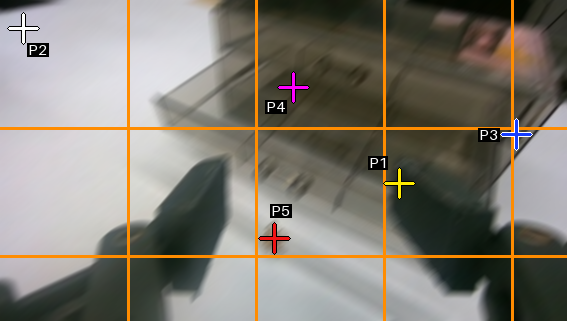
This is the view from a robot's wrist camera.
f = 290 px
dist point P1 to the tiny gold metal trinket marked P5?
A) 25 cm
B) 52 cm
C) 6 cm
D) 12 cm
D
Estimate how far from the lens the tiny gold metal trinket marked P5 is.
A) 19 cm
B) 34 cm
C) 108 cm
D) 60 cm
A
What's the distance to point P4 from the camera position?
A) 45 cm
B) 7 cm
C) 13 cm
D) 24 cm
D
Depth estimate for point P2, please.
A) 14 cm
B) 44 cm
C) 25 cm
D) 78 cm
B
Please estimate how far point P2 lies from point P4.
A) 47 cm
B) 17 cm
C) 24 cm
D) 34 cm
A
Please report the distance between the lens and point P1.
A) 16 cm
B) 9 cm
B
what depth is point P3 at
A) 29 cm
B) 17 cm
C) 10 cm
B
